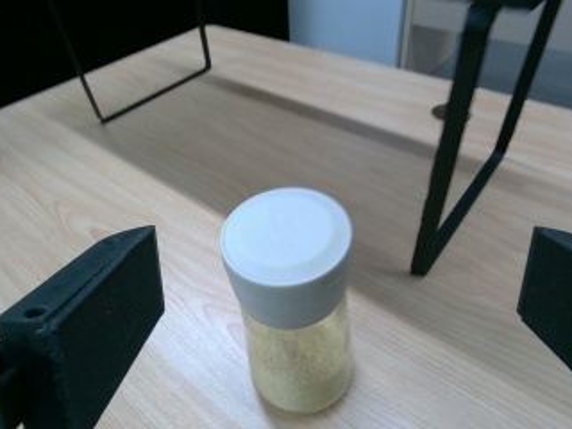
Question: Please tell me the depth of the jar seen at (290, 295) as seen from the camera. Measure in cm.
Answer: About 18.3 cm.

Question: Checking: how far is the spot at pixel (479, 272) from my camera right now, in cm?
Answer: About 32.3 cm.

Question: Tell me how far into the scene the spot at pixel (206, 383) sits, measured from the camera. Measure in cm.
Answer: About 27.6 cm.

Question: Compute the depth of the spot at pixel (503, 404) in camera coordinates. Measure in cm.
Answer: About 24.7 cm.

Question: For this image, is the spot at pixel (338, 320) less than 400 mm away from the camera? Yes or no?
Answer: Yes.

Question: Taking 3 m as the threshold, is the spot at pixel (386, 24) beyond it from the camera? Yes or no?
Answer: No.

